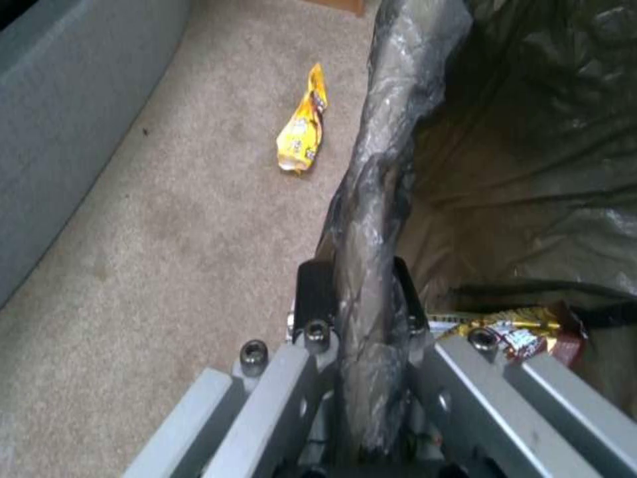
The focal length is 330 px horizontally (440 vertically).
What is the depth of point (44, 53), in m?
0.392
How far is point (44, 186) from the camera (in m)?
0.438
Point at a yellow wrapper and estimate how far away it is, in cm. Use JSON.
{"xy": [299, 138], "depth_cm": 57.0}
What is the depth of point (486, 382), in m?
0.078
